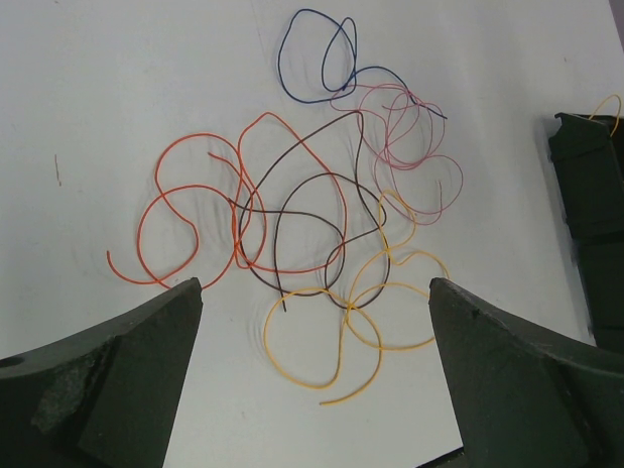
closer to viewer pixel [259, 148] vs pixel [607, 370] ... Pixel [607, 370].
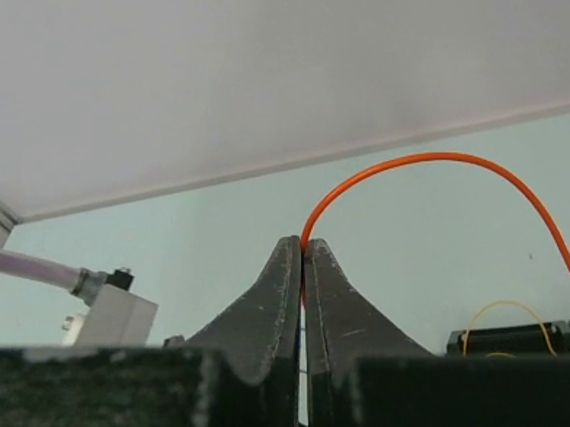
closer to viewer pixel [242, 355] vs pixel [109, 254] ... Pixel [242, 355].
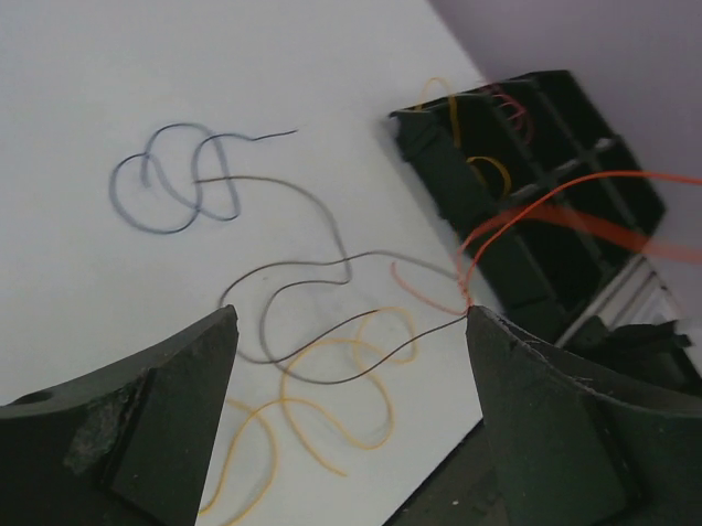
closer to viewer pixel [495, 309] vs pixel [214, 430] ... Pixel [214, 430].
